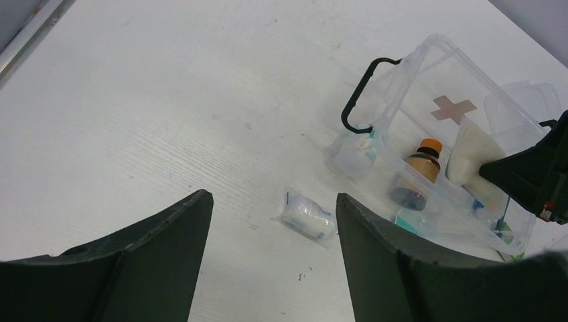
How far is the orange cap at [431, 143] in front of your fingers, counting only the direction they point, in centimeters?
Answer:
20.0 cm
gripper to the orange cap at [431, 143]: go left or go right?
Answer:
Right
